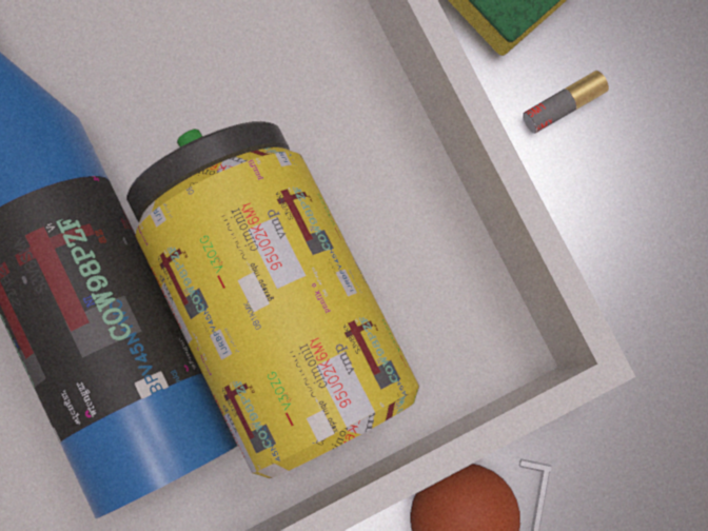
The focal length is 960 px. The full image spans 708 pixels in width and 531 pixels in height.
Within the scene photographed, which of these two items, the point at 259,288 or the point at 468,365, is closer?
the point at 259,288

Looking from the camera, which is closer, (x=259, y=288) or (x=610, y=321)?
(x=259, y=288)

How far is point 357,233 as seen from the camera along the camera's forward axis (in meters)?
0.535

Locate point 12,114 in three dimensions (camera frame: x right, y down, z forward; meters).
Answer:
(-0.162, -0.072, 0.459)

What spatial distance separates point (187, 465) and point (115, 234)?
0.116 m

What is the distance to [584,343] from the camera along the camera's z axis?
18.36 inches

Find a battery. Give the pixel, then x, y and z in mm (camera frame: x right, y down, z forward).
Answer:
[565, 101], at (119, -92, 540)

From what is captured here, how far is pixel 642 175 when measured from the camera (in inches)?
21.72

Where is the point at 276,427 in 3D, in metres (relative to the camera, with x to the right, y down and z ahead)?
(-0.034, 0.071, 0.421)

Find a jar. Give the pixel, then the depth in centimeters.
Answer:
(269, 296), 42.2 centimeters

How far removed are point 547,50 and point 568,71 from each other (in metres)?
0.017

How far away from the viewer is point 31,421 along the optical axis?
0.512 m

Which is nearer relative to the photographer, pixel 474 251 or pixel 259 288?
pixel 259 288

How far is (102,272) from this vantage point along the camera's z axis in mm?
453

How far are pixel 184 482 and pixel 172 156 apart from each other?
0.182 metres

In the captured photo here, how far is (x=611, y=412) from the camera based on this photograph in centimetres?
53.3

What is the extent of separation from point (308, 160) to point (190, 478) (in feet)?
0.606

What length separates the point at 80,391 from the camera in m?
0.443

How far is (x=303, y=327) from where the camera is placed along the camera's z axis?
421 mm
